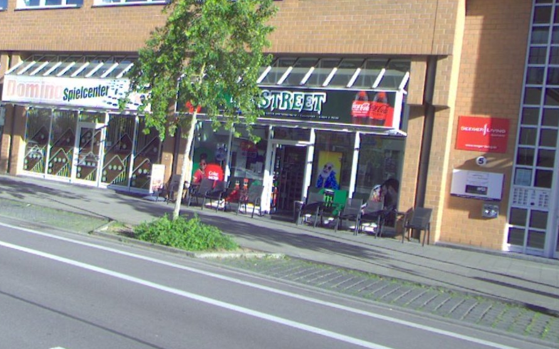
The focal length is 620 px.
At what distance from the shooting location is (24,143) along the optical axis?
2309 cm

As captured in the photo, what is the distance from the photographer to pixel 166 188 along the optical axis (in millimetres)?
20249

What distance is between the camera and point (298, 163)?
83.0ft

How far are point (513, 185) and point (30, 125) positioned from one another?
1694cm

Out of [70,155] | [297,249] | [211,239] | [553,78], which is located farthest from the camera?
[70,155]

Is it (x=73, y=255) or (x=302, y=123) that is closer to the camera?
(x=73, y=255)

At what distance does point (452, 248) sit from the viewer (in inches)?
667

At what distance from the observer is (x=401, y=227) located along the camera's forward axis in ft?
57.0

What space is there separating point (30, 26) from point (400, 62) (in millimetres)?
13485

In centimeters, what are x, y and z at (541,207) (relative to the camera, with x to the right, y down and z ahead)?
(647, 79, 1695)

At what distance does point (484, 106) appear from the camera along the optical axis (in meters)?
17.3

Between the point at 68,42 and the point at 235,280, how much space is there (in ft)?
48.5

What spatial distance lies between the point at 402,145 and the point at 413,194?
107 inches

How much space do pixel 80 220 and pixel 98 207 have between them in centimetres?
267

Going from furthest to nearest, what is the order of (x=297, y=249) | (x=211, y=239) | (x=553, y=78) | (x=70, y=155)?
(x=70, y=155) → (x=553, y=78) → (x=297, y=249) → (x=211, y=239)

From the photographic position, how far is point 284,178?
21552mm

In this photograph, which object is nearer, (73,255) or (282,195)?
(73,255)

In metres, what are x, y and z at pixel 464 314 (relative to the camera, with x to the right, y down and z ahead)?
(2.69, 2.01, 9.82)

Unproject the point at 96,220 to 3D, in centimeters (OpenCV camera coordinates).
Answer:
(-444, 109, 1449)

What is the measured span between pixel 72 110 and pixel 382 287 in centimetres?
1470

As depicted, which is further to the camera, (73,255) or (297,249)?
(297,249)

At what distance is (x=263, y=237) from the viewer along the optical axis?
1471 cm

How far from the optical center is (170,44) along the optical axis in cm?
1196
